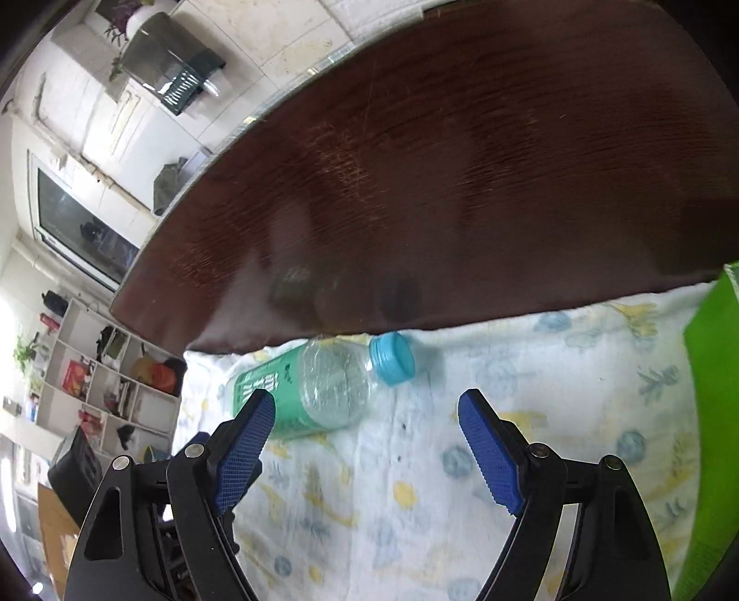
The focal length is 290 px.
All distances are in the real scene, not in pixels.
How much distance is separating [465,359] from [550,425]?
0.071 m

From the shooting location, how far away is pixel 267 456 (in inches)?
9.18

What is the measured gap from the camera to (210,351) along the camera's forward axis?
1.110 ft

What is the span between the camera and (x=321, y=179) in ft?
0.328

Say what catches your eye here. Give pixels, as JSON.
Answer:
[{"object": "bright green box", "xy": [714, 416]}]

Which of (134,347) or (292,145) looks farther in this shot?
(134,347)

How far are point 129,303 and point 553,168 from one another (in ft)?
1.295

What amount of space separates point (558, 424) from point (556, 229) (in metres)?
0.107

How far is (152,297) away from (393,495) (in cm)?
27.5

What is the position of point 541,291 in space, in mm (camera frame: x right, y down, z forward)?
(96, -13, 137)

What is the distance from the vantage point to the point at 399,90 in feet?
0.214

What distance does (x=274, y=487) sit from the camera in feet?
0.698

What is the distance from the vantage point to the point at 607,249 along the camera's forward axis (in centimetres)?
9.8

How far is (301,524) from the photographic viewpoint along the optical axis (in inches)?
7.14

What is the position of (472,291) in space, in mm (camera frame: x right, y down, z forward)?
(57, -13, 148)

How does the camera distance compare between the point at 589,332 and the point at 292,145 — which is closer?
the point at 292,145

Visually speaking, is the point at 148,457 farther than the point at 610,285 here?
Yes

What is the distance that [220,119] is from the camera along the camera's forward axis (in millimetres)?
501
